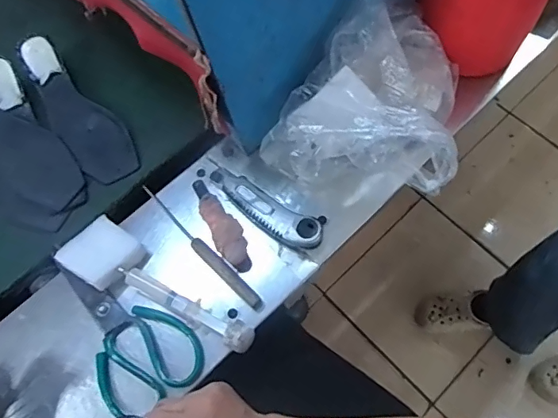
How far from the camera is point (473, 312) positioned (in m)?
1.187

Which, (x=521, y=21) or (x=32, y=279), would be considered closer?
(x=521, y=21)

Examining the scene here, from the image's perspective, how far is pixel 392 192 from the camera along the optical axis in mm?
564

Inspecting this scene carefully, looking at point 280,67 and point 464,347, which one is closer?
point 280,67

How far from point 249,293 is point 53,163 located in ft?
1.014

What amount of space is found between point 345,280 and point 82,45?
0.912 m

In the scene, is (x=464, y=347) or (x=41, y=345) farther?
(x=464, y=347)

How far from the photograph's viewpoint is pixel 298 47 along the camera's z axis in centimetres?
52.1

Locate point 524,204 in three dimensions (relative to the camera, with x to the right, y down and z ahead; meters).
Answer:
(0.766, -0.014, 1.493)

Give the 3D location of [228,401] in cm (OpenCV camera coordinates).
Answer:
(-4.8, 18.6, 49.2)

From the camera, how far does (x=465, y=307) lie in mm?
1229

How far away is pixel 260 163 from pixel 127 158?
174 millimetres

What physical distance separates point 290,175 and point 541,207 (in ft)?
3.786

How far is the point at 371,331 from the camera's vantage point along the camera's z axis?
4.398 feet

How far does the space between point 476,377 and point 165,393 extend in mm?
982

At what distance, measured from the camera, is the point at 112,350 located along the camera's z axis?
1.746ft

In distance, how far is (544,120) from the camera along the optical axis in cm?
146.5

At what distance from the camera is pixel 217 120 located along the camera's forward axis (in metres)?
0.521

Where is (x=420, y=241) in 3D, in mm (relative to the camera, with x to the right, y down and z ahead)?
(401, 93, 1385)

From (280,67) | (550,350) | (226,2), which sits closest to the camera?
(226,2)

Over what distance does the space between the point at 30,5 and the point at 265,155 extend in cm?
47.2

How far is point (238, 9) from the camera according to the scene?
422 millimetres

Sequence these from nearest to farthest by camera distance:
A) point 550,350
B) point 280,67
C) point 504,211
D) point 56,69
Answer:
point 280,67 < point 56,69 < point 550,350 < point 504,211
